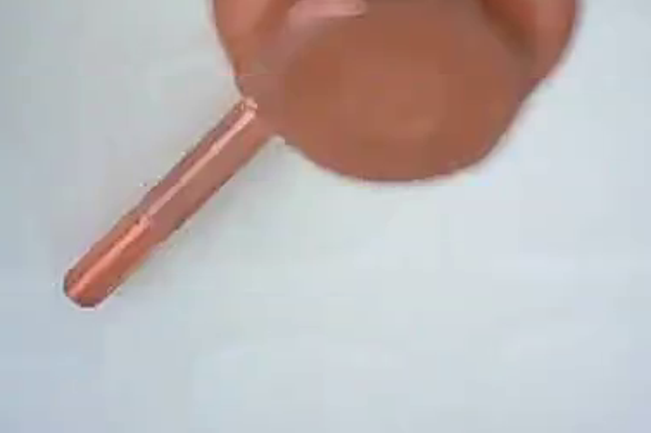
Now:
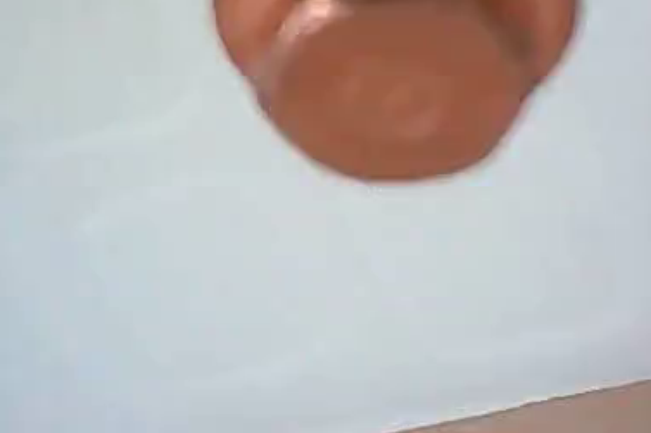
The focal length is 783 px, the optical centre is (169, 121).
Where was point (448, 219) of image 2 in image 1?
out of view
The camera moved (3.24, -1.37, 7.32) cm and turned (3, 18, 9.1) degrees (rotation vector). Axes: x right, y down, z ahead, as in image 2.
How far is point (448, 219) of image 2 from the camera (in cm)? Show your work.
Same point in image 1: out of view, so can't triangulate
Depth by eye ≈ 22.9 cm
